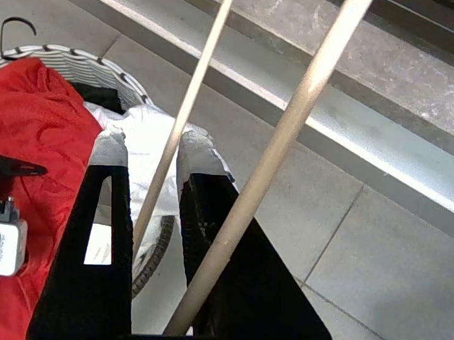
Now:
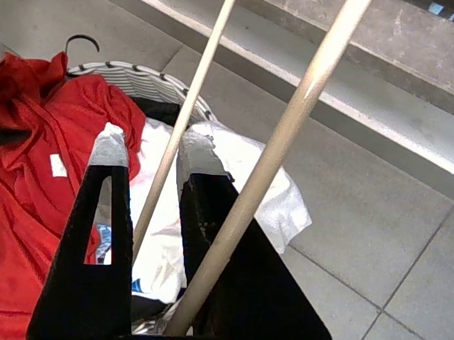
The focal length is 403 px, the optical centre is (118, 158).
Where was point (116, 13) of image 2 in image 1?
[54, 0]
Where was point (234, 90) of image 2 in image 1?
[170, 80]
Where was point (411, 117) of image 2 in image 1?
[327, 105]
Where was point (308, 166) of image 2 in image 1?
[238, 152]
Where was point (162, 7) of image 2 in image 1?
out of view
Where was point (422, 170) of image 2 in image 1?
[337, 155]
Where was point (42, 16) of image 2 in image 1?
out of view
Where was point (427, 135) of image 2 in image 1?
[341, 122]
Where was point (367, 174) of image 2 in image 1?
[290, 159]
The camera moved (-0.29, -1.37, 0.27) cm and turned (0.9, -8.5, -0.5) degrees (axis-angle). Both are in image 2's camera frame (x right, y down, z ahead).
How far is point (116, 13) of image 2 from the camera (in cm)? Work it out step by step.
Match in image 1: (54, 0)
Lens distortion: small
Without the rotation = (54, 0) rotated by (-0.9, 8.5, 0.5) degrees = (116, 9)
Shift in y = 9 − 13 = -4 px, too small to triangulate
Depth by eye ≈ 104.4 cm
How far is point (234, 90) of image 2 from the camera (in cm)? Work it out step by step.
Match in image 1: (170, 80)
Lens distortion: small
Without the rotation = (170, 80) rotated by (-0.9, 8.5, 0.5) degrees = (233, 85)
Shift in y = 85 − 90 = -5 px, too small to triangulate
Depth by eye ≈ 92.8 cm
